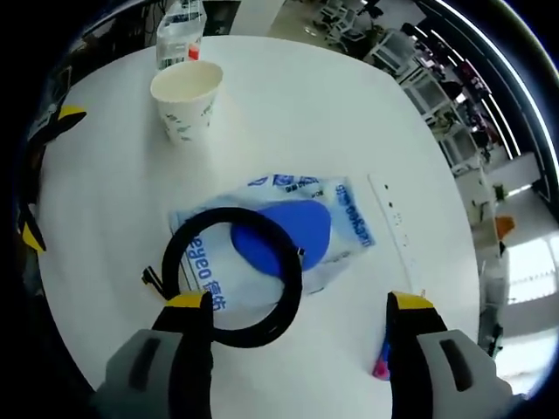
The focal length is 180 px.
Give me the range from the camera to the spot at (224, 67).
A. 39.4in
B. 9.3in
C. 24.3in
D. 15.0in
B

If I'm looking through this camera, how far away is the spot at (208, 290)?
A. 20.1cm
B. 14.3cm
B

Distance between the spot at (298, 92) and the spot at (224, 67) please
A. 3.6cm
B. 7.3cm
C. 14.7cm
C

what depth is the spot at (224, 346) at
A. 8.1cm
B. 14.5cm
B

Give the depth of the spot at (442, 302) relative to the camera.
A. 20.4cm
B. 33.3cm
B

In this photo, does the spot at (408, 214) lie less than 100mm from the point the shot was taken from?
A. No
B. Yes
A

